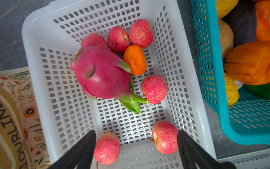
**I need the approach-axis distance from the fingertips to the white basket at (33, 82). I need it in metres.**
0.085

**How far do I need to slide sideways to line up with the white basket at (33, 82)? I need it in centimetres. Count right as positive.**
-17.5

